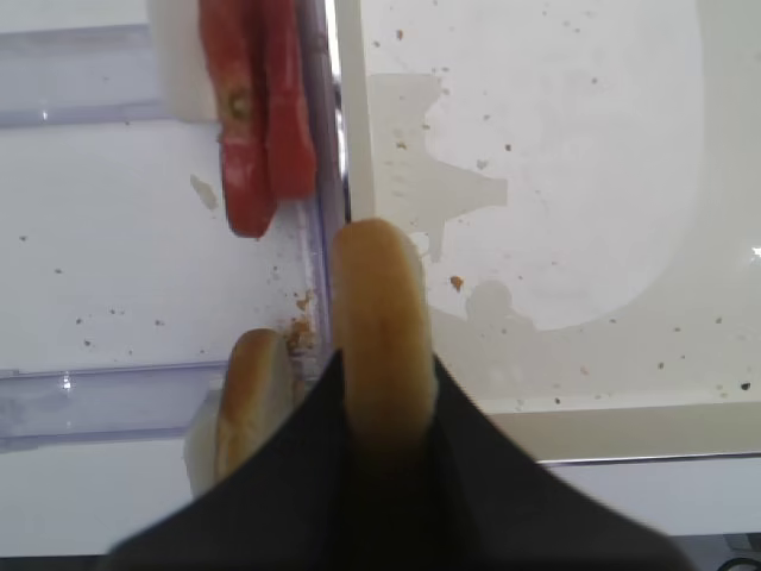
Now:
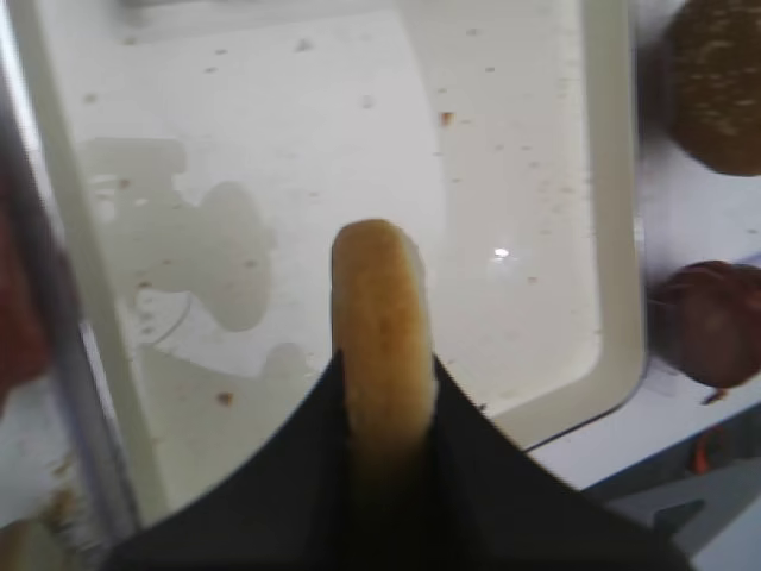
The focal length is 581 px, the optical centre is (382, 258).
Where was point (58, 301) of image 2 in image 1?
[330, 141]
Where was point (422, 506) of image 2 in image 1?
on the gripper
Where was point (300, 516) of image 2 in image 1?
on the gripper
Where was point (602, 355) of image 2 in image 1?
out of view
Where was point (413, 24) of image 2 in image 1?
out of view
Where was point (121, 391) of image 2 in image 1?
hidden
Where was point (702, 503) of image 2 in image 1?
out of view
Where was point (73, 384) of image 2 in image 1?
[326, 226]
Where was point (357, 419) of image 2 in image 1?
on the gripper
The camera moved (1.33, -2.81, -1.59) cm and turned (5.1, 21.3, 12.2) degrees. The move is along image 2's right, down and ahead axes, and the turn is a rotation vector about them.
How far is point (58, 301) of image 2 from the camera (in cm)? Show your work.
Match in image 1: (330, 141)
Lens distortion: small
Without the rotation = (330, 141) rotated by (-5.1, -21.3, -12.2) degrees = (76, 223)
Shift in y = 223 - 301 = -78 px
Pixels from centre = 223 - 258 = -35 px
Depth = (focal length × move down - pixels from centre × move ahead) / shift = (581 × (-2.81) - (-35) × (-1.59)) / (-78) = (-1632.61 - 55.65) / (-78) = -1688.26 / (-78) = 21.6 cm
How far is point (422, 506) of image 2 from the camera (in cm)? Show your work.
Match in image 1: it moves with the camera, so can't triangulate
Depth ≈ 8.9 cm
